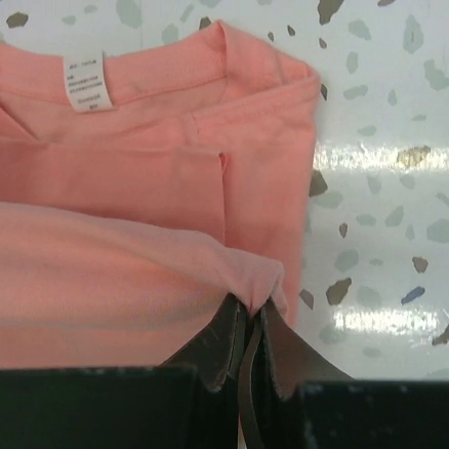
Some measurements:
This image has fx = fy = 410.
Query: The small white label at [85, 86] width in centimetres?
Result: around 2.5 cm
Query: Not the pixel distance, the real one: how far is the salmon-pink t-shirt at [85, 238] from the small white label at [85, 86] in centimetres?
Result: around 13.0 cm
